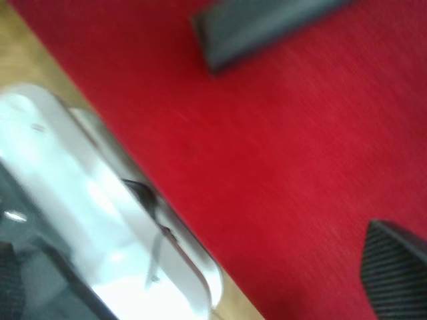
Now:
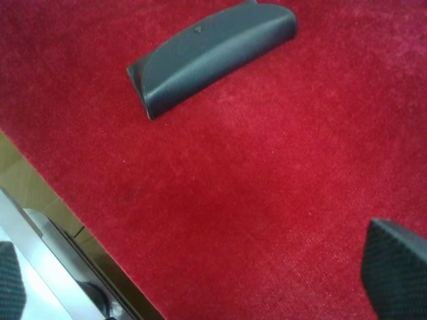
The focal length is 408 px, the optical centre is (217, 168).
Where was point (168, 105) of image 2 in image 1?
[229, 63]
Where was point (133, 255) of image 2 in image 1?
[194, 207]
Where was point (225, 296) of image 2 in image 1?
[272, 249]
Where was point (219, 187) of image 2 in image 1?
[273, 150]
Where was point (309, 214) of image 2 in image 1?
[356, 184]
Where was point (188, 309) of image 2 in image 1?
[240, 256]
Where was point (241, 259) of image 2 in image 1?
[288, 219]
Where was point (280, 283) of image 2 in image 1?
[321, 242]
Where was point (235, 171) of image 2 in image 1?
[289, 135]
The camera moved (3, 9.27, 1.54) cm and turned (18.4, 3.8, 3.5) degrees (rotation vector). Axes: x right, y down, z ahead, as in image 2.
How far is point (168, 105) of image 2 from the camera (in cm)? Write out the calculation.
Same point in image 1: (229, 63)
Lens distortion: small
Without the rotation = (229, 63) rotated by (-18.4, -3.8, -3.5) degrees = (199, 197)
Parallax in y = 197 − 105 = 92 px
Pixels from centre = 197 − 168 = 29 px
Depth = (focal length × move down − pixels from centre × move ahead) / parallax = (408 × 9.27 − 29 × 1.54) / 92 = (3782.16 − 44.66) / 92 = 3737.5 / 92 = 40.6 cm
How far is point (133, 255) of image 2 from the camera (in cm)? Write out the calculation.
Same point in image 1: (194, 207)
Lens distortion: small
Without the rotation = (194, 207) rotated by (-18.4, -3.8, -3.5) degrees = (170, 352)
Parallax in y = 352 − 255 = 97 px
Pixels from centre = 352 − 168 = 184 px
Depth = (focal length × move down − pixels from centre × move ahead) / parallax = (408 × 9.27 − 184 × 1.54) / 97 = (3782.16 − 283.36) / 97 = 3498.8 / 97 = 36.1 cm
